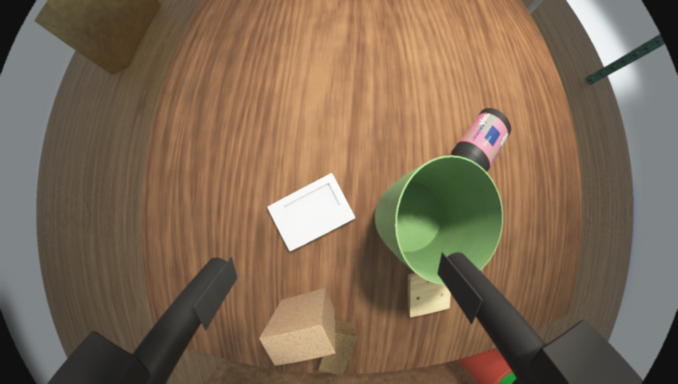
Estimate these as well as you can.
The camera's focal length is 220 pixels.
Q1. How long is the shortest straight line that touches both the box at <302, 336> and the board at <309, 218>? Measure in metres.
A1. Approx. 0.063 meters

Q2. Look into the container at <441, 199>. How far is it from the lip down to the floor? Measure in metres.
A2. Approx. 0.121 meters

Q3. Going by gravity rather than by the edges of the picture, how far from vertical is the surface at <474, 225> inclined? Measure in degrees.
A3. Approx. 2 deg

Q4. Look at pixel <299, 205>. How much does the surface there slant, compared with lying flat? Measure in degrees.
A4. Approx. 1 deg

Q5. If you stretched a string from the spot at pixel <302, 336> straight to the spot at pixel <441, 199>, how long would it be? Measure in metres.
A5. Approx. 0.238 meters

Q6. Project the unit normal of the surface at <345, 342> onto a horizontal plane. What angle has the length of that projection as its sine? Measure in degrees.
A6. Approx. 0 deg

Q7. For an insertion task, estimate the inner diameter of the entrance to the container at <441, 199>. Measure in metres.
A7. Approx. 0.109 meters

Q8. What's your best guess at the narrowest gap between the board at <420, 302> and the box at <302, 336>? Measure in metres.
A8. Approx. 0.105 meters

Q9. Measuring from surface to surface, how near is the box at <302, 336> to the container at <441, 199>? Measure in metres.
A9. Approx. 0.094 meters

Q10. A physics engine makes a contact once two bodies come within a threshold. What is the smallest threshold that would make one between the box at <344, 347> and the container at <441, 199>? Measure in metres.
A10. Approx. 0.117 meters

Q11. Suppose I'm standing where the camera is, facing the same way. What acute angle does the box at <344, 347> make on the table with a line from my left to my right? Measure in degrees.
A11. Approx. 75 deg

